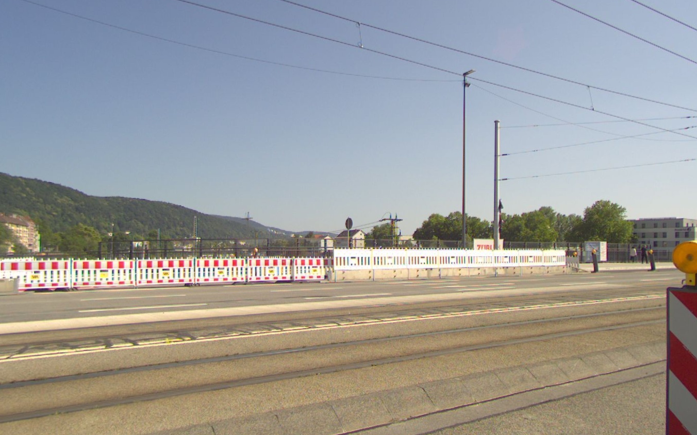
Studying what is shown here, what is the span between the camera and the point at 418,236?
3762cm

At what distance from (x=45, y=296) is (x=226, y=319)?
856 cm

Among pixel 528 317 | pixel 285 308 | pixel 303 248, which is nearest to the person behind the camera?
pixel 528 317

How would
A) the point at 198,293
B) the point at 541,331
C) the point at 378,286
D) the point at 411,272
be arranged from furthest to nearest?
the point at 411,272 > the point at 378,286 > the point at 198,293 > the point at 541,331

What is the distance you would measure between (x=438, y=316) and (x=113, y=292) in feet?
35.4

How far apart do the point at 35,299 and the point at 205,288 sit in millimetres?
5360

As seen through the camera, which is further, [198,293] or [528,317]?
[198,293]

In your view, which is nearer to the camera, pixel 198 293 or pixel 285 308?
pixel 285 308

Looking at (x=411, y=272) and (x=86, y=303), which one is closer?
(x=86, y=303)

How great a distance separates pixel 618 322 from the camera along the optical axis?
28.5 feet

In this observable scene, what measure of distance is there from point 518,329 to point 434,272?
1866 cm

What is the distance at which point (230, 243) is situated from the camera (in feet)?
95.9

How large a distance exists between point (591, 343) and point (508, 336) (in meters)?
1.01

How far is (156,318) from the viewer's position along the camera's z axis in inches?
329

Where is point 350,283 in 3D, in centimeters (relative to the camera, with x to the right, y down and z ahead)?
(4, 241, 1929)

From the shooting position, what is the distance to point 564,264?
3276 centimetres

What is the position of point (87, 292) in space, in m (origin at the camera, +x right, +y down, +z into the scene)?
(-8.05, 2.22, 14.94)

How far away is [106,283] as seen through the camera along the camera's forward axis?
18.9 metres

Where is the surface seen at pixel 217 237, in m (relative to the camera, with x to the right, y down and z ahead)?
(-7.61, 1.08, 28.87)

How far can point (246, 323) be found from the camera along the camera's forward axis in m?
8.11

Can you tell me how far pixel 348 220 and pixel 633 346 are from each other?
2082 cm

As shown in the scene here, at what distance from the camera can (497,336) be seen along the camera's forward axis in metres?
7.18

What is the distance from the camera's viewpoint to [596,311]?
9891 millimetres
